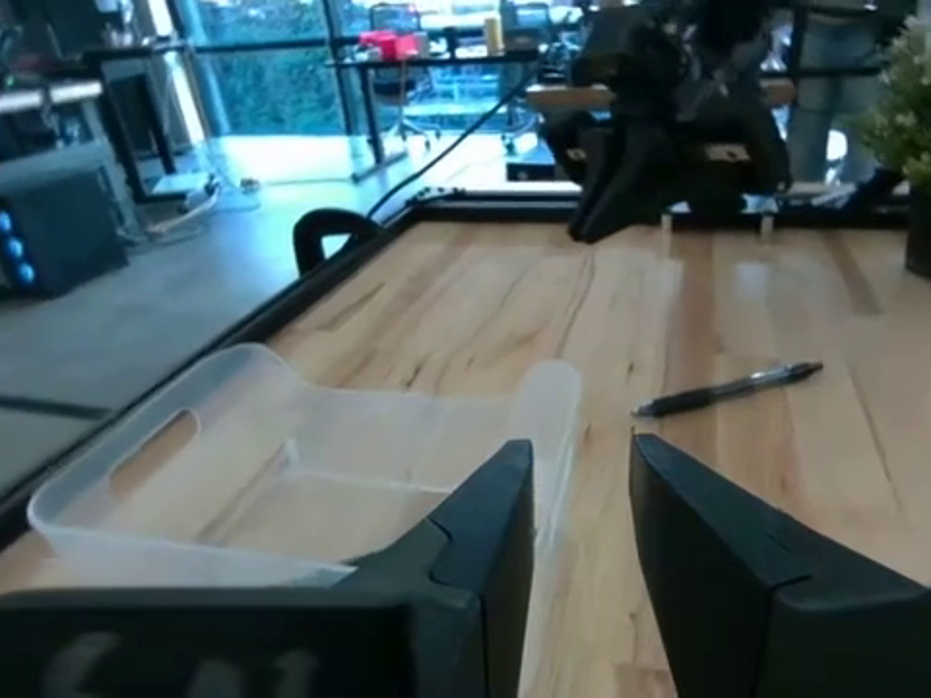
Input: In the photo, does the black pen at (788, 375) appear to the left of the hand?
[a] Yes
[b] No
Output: b
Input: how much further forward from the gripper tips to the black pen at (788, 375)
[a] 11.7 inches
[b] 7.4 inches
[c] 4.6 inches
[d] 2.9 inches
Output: a
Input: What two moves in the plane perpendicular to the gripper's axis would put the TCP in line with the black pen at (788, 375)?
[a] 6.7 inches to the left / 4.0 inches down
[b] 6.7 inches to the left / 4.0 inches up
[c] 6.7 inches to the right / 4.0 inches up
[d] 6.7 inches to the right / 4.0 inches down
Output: d
